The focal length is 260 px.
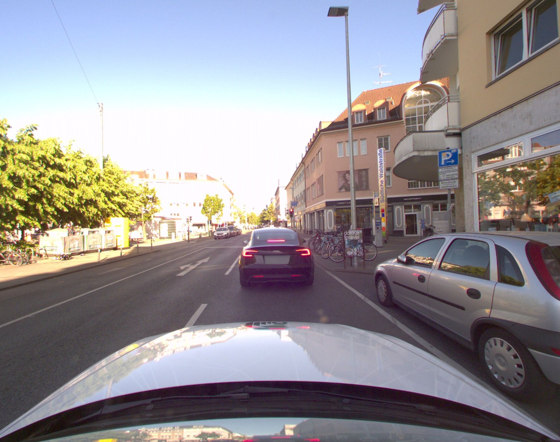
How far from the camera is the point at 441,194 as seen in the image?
24.7 meters

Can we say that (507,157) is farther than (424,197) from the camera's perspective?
No

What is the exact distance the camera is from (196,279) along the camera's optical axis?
7.25m

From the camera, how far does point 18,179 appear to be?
11.9 m

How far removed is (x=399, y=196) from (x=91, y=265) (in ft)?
81.9

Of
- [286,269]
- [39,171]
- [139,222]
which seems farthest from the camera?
[139,222]

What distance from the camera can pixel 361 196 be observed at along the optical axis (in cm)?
2674

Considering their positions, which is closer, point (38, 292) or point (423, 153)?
point (38, 292)

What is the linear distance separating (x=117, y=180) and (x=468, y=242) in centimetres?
2280

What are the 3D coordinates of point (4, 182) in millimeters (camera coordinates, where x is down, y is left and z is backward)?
(-1700, 12366, -10750)

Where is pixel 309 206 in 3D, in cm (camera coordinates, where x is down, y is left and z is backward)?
(-210, -403, -3753)

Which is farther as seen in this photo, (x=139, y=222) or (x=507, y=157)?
(x=139, y=222)

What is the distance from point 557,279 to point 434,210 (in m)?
25.8

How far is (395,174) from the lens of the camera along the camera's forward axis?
12617 millimetres

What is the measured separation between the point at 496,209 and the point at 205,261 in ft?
35.1

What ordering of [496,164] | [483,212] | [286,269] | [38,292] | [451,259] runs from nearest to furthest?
[451,259] < [286,269] < [38,292] < [496,164] < [483,212]

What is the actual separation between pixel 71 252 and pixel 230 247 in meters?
9.33

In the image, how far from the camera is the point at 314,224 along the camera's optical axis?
35.5 meters

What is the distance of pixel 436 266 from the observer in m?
3.48

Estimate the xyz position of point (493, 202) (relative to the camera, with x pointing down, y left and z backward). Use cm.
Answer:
(-57, -674, -873)

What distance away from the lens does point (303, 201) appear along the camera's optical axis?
42546 mm

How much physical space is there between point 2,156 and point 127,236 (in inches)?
355

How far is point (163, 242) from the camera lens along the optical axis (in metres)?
28.8
